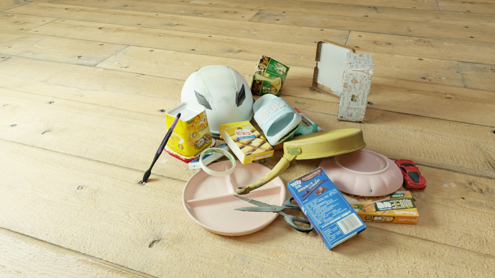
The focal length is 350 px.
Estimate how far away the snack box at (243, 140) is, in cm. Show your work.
Opposite edges: (220, 125), (272, 156)
Real size ≈ 15.5 cm
Size in the image = √((272 - 220)² + (156 - 125)²) = 61 px
Depth = focal length · real size / size in the image = 350 · 15.5 / 61 = 88.9 cm
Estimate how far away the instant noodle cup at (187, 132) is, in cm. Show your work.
Opposite edges: (187, 102), (187, 162)
Real size ≈ 15.6 cm
Size in the image = 162 - 102 = 60 px
Depth = focal length · real size / size in the image = 350 · 15.6 / 60 = 91.0 cm
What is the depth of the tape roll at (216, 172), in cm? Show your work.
Opposite edges: (199, 162), (235, 162)
Real size ≈ 8.7 cm
Size in the image = 235 - 199 = 36 px
Depth = focal length · real size / size in the image = 350 · 8.7 / 36 = 84.6 cm
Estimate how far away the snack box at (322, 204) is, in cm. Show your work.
Opposite edges: (302, 175), (347, 239)
Real size ≈ 16.1 cm
Size in the image = √((347 - 302)² + (239 - 175)²) = 78 px
Depth = focal length · real size / size in the image = 350 · 16.1 / 78 = 72.2 cm
